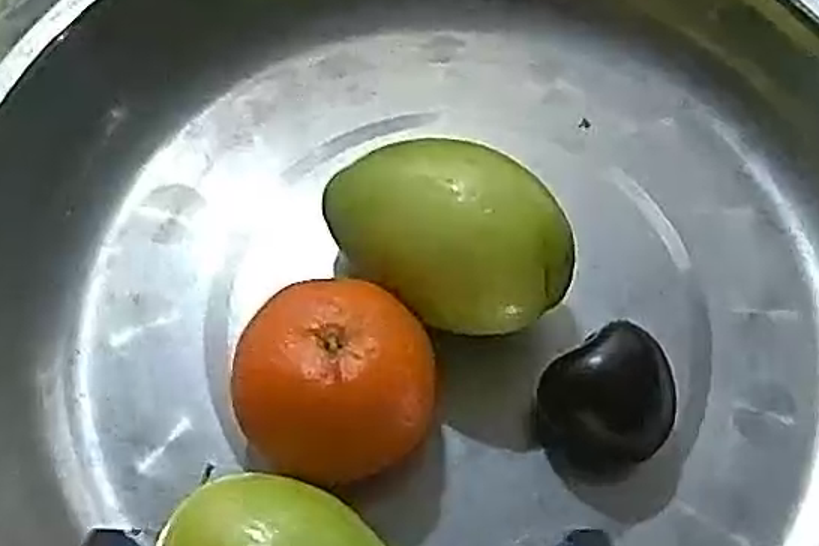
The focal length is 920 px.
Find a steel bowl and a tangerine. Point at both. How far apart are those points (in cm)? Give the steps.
Steel bowl: pixel (123, 195), depth ≈ 21.7 cm
Tangerine: pixel (332, 377), depth ≈ 16.5 cm
Difference across the image ≈ 6.5 cm
Depth difference = 21.7 − 16.5 = 5.2 cm
Distance = √(difference across the image² + depth difference²) = √(6.5² + 5.2²) = 8.3 cm
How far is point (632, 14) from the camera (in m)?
0.223
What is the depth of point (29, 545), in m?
0.168
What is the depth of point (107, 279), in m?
0.210
